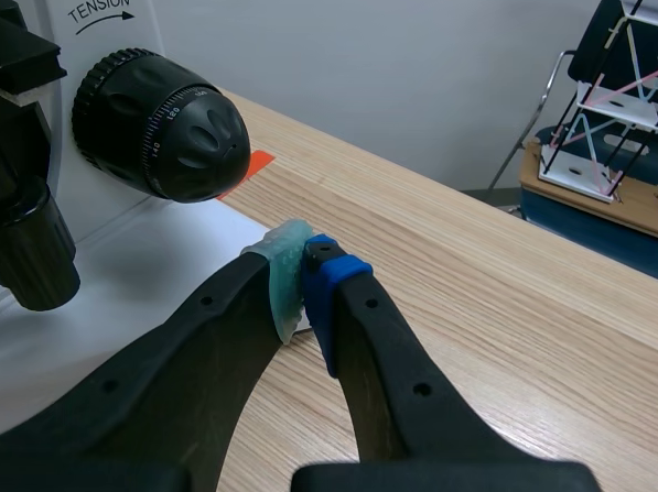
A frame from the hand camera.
Please give distance of pixel column 55, row 370 from the smaller fine knob located at column 211, row 132.
[A] 0.238 m
[B] 0.123 m
[C] 0.063 m
B
In this image, which is closer: the smaller fine knob located at column 211, row 132 or pixel column 380, row 349?
[A] the smaller fine knob located at column 211, row 132
[B] pixel column 380, row 349
B
Looking at this photo, what's the depth of pixel column 492, row 83?
[A] 1.121 m
[B] 0.775 m
A
Estimate how far pixel column 346, row 116 lies from pixel column 589, row 491 in the physical scene.
[A] 1.247 m
[B] 2.364 m
[C] 0.347 m
[D] 0.658 m
A
